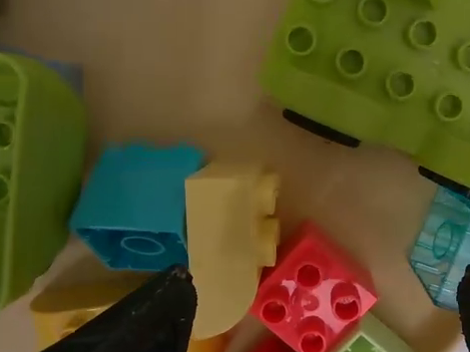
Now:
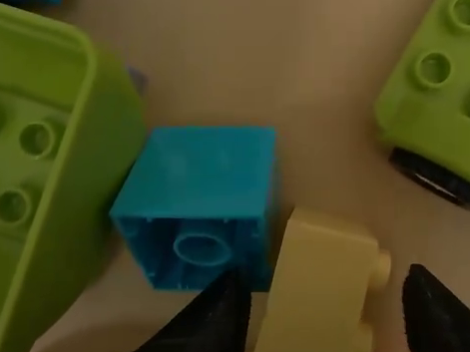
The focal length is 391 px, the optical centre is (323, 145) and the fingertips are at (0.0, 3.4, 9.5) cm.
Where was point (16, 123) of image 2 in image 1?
out of view
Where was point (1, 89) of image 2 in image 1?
out of view
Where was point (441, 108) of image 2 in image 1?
[309, 71]
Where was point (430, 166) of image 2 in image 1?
[305, 119]
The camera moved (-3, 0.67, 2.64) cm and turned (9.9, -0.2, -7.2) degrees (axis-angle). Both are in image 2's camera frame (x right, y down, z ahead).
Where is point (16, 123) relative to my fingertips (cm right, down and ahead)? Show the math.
Same point in image 1: out of view, so can't triangulate
Depth by eye: about 9.4 cm
Right of the camera = (x - centre x) * depth / focal length = (16 - 323) * 9.4 / 391 = -7.4 cm
Down from the camera = (y - centre y) * depth / focal length = (123 - 145) * 9.4 / 391 = -0.5 cm
Offset = (right, down, depth) - fingertips = (-7.4, -0.5, 9.4) - (0.0, 3.4, 9.5) = (-7.4, -3.9, -0.1) cm
Would the fingertips close on that exact spot? no
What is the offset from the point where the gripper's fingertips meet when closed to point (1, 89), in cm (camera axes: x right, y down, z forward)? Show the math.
Same point in image 1: out of view, so can't triangulate
Depth by eye: about 9.3 cm
Right of the camera = (x - centre x) * depth / focal length = (1 - 323) * 9.3 / 391 = -7.7 cm
Down from the camera = (y - centre y) * depth / focal length = (89 - 145) * 9.3 / 391 = -1.3 cm
Offset = (right, down, depth) - fingertips = (-7.7, -1.3, 9.3) - (0.0, 3.4, 9.5) = (-7.7, -4.7, -0.2) cm
Would the fingertips close on that exact spot? no
